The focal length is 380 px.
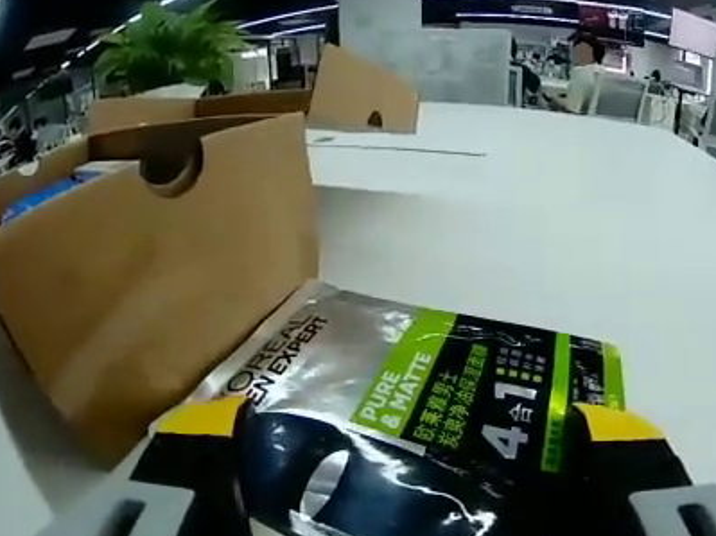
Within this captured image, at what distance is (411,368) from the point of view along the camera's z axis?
0.476 feet

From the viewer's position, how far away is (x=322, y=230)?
0.28 metres

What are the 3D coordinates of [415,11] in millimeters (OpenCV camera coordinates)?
(763, -3753, 4573)

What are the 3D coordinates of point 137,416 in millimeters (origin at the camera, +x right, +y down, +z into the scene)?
(-87, 59, 122)

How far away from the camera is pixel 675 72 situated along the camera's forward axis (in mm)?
2038

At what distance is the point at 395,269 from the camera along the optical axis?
22.3 cm

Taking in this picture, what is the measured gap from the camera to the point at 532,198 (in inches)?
12.29

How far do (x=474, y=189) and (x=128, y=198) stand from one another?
0.992 feet

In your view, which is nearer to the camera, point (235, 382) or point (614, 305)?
point (235, 382)

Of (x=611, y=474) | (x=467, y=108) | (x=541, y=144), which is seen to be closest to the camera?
(x=611, y=474)

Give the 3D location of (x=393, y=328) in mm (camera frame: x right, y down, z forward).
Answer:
(16, 27, 168)

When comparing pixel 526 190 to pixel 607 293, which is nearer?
pixel 607 293

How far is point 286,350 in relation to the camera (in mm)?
161

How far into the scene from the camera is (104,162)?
11.34 inches

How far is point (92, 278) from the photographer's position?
100 mm

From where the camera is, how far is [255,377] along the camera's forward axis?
147 millimetres

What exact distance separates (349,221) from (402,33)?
44.19 inches

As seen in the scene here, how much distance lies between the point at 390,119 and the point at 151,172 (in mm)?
191

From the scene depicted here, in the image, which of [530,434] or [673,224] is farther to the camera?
[673,224]

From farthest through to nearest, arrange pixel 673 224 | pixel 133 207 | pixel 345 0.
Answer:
pixel 345 0
pixel 673 224
pixel 133 207

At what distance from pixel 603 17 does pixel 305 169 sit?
346.5 centimetres

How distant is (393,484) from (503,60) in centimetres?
117.6
